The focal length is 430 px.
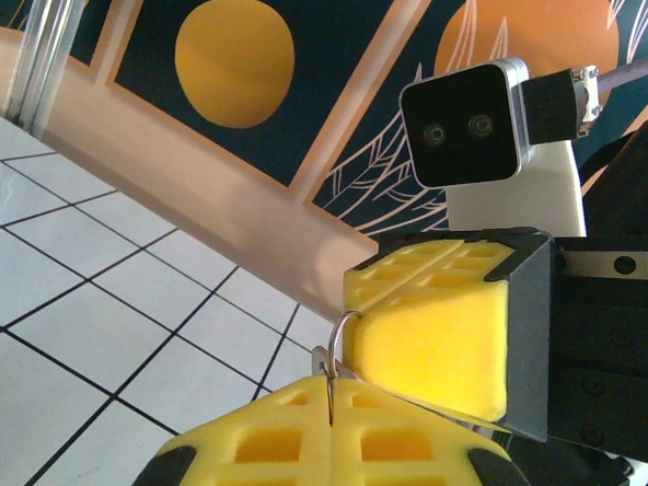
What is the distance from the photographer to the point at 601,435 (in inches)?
5.12

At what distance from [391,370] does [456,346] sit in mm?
16

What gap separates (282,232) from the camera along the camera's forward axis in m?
0.68

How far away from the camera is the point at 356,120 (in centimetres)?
61.5

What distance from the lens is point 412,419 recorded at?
0.238 ft

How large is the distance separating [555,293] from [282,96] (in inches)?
21.28

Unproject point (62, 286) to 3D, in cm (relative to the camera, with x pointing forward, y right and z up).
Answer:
(39.9, -24.3, -4.0)

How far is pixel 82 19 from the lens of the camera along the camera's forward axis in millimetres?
626

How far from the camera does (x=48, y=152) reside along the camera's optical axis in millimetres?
590

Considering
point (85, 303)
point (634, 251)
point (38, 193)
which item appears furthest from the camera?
point (38, 193)

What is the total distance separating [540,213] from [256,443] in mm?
138

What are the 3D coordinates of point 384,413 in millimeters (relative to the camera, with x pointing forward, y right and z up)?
(75, 10, -29)

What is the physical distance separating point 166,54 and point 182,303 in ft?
1.25

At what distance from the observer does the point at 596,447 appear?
0.13 m

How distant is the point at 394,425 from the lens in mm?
72

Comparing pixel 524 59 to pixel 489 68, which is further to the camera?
pixel 524 59

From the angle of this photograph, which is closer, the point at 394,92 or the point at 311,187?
the point at 394,92
